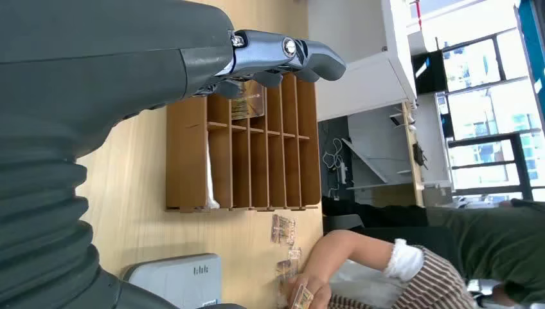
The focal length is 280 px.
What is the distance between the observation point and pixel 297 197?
346 mm

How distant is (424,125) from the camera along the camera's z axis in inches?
92.34
